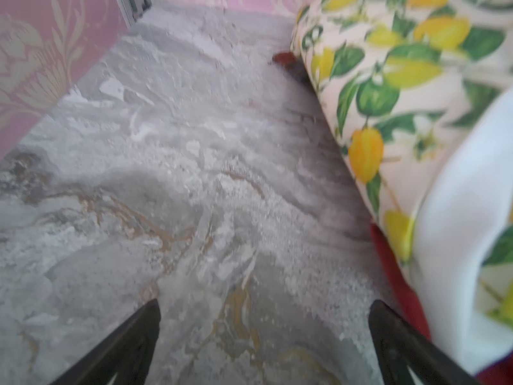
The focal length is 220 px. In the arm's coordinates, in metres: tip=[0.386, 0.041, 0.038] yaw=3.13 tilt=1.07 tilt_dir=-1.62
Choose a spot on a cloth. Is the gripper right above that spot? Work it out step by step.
Cloth: pixel (443, 82)
Going straight down, the gripper lands at: (259, 320)
Error right in the picture ≈ 0.065 m
Error up in the picture ≈ 0.066 m
Picture right, in the arm's axes = (cos(yaw), sin(yaw)) = (cos(3.13), sin(3.13)) = (-1.000, 0.012)
Picture up, in the arm's axes = (-sin(yaw), cos(yaw)) = (-0.012, -1.000)
Move = error right × picture right + error up × picture up = 0.065 × (-1.000, 0.012) + 0.066 × (-0.012, -1.000) = (-0.066, -0.065) m
New position = tip + move = (0.386, 0.041) + (-0.066, -0.065) = (0.320, -0.024) m
Length of the move = √((-0.066)² + (-0.065)²) = 0.093 m
Lined up (within 0.02 m)? 0.093 ≥ 0.02, so no
